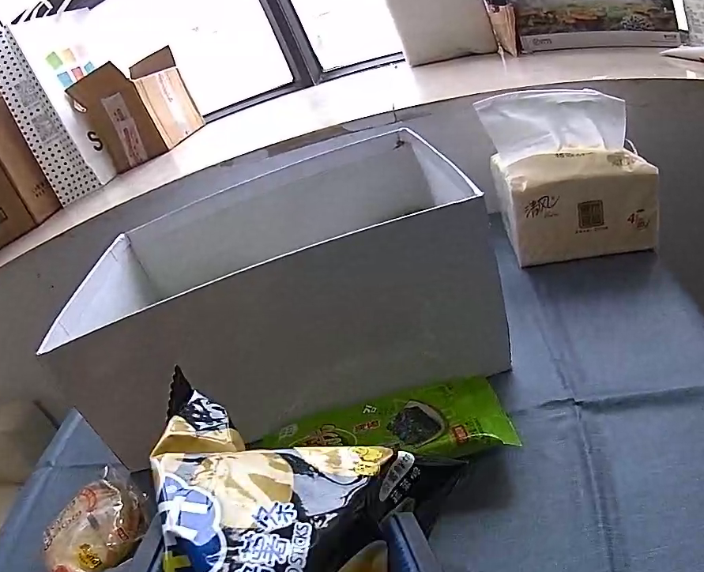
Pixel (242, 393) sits 29.0 cm from the camera.
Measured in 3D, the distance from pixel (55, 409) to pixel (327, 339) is 76.4 cm.
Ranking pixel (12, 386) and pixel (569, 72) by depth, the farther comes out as pixel (12, 386).
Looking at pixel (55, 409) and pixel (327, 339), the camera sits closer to pixel (327, 339).
